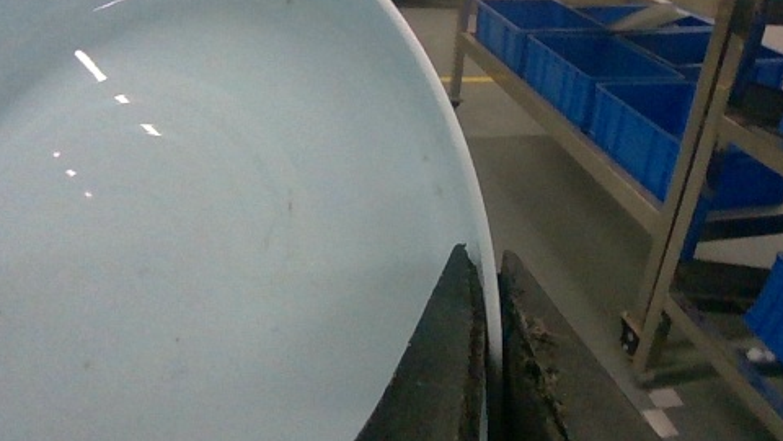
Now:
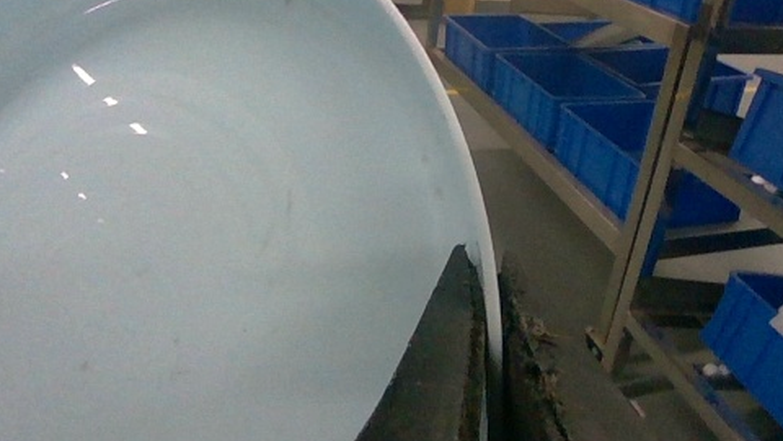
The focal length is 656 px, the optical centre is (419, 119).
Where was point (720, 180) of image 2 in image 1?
[770, 154]
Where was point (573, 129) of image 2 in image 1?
[609, 109]
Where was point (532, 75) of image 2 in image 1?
[566, 58]
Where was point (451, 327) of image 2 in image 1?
on the gripper
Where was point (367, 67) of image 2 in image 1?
moved
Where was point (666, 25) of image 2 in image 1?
out of view
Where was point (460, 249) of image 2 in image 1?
on the gripper
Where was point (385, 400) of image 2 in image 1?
on the gripper
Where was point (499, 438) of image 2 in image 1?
on the gripper
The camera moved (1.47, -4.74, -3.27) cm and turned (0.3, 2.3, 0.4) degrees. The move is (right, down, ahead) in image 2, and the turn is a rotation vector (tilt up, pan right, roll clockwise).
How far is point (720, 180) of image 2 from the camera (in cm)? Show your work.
Match in image 1: (770, 154)
Lens distortion: small
Without the rotation = (770, 154) rotated by (-0.3, -2.3, -0.4) degrees = (737, 154)
Parallax in y = 154 - 180 = -26 px
Pixels from centre = 154 - 119 = 35 px
Depth = (focal length × move down - pixels from centre × move ahead) / parallax = (656 × (-4.74) - 35 × (-3.27)) / (-26) = (-3109.44 - (-114.45)) / (-26) = -2994.99 / (-26) = 115.2 cm
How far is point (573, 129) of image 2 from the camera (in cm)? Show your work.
Match in image 1: (609, 109)
Lens distortion: small
Without the rotation = (609, 109) rotated by (-0.3, -2.3, -0.4) degrees = (581, 111)
Parallax in y = 111 - 129 = -18 px
Pixels from centre = 111 - 119 = -8 px
Depth = (focal length × move down - pixels from centre × move ahead) / parallax = (656 × (-4.74) - (-8) × (-3.27)) / (-18) = (-3109.44 - 26.16) / (-18) = -3135.6 / (-18) = 174.2 cm
